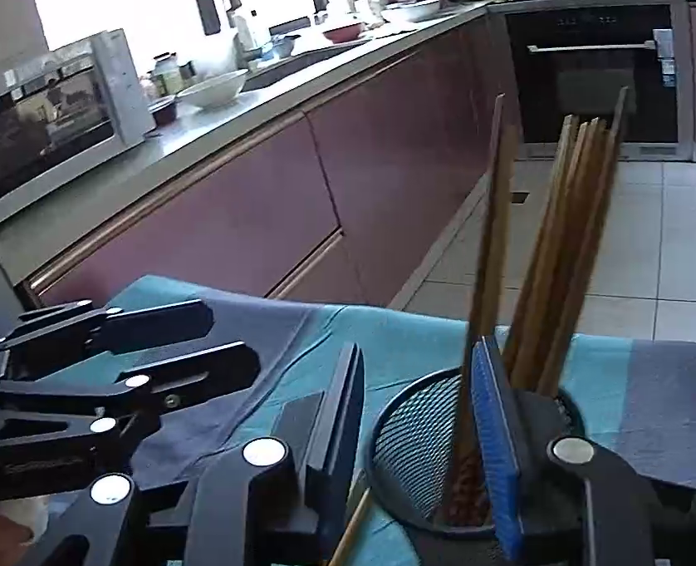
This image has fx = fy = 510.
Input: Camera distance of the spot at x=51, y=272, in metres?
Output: 0.674 metres
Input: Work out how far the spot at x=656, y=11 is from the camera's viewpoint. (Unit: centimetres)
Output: 156.8 centimetres
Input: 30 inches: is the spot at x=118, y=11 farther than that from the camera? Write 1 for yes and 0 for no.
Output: 1
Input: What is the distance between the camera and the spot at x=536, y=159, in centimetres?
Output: 228.7 centimetres
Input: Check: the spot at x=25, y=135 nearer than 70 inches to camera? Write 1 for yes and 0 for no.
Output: 1
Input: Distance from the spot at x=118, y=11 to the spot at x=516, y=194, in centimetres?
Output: 171.2 centimetres
